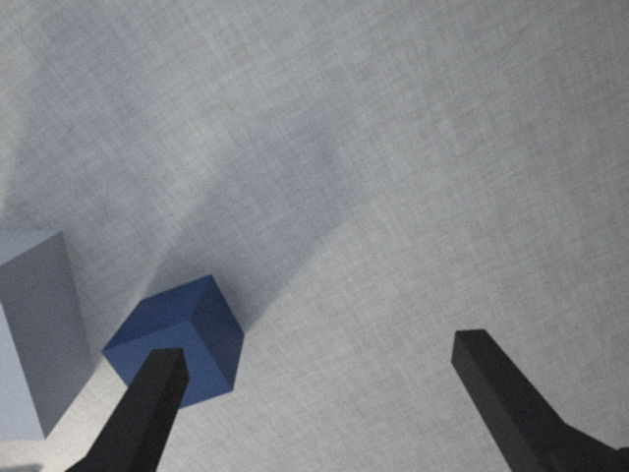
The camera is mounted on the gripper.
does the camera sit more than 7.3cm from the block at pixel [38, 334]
yep
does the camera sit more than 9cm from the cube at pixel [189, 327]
yep
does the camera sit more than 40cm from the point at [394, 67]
nope
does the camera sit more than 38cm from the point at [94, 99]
nope
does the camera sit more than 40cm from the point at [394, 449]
nope
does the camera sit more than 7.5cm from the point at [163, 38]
yep
